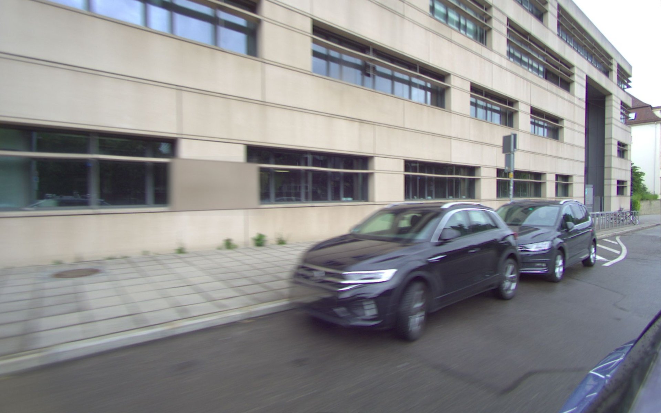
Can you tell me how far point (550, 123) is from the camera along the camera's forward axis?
84.9 ft

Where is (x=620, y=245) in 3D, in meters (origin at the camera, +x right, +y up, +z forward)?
(10.79, -1.51, 12.53)

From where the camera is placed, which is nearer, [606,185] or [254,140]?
[254,140]

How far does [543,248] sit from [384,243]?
4089 mm

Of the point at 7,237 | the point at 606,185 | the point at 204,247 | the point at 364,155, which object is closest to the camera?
the point at 7,237

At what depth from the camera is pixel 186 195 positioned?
883cm

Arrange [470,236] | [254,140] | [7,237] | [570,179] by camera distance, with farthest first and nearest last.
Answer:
[570,179] → [254,140] → [7,237] → [470,236]

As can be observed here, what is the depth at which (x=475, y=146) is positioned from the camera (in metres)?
17.9

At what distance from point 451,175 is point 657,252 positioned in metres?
7.77

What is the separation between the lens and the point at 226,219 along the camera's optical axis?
952 cm

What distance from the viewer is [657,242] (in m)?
13.8

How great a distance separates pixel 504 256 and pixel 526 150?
65.6ft

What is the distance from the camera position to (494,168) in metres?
19.2

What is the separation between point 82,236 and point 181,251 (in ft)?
6.99

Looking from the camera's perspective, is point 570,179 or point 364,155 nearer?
point 364,155

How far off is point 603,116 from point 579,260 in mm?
41007

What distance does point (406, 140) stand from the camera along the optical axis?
566 inches

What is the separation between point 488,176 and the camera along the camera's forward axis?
18824mm

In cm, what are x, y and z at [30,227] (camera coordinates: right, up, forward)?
(-597, -49, 691)

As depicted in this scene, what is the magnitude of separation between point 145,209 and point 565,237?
9561 mm

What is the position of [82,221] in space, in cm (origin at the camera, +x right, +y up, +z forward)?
(-531, -41, 745)

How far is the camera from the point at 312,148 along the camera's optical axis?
11.3m

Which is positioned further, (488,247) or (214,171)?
(214,171)
